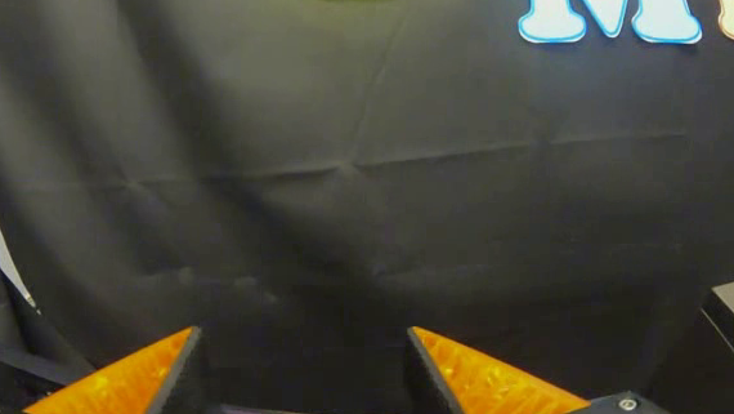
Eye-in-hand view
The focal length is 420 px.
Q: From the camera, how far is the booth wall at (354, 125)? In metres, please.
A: ~0.579 m
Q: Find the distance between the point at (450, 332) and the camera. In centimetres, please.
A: ~70.6 cm
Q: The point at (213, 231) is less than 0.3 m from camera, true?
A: nope
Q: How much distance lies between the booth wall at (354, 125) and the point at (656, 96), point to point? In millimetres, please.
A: ~520 mm
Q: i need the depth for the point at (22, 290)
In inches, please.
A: ~20.1 in
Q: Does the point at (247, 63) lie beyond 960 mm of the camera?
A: nope
